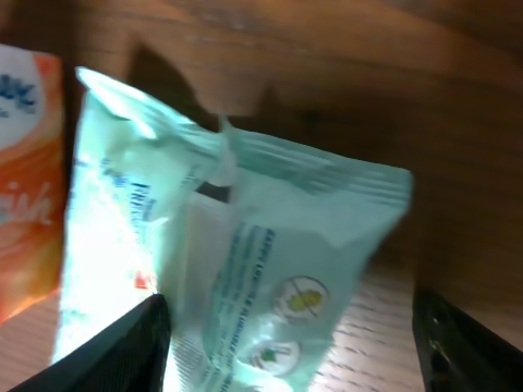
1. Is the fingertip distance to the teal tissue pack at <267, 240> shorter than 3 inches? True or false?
True
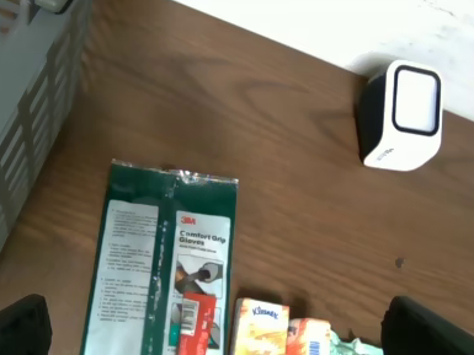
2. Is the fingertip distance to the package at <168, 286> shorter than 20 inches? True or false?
True
